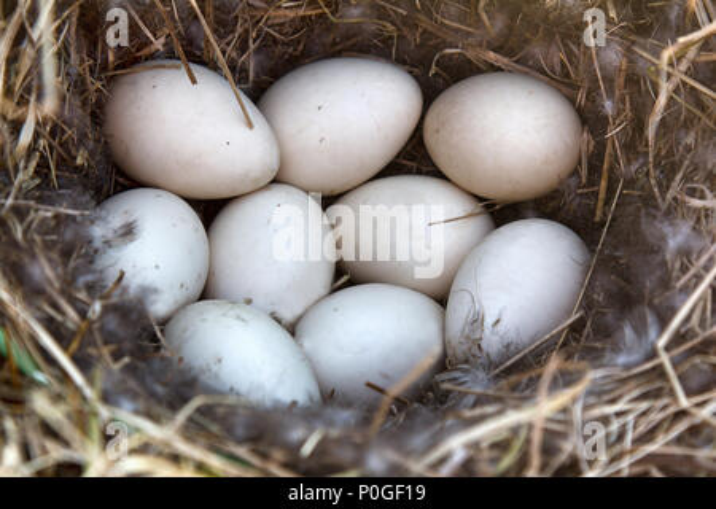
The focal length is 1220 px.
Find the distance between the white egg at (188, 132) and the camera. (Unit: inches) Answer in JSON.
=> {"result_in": 16}
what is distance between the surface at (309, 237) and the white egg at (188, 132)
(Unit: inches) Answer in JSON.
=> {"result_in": 2}
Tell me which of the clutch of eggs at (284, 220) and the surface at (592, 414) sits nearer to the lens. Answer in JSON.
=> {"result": "surface at (592, 414)"}
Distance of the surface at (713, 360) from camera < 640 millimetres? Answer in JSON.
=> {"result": true}
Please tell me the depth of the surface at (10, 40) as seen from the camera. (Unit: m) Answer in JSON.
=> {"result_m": 0.35}
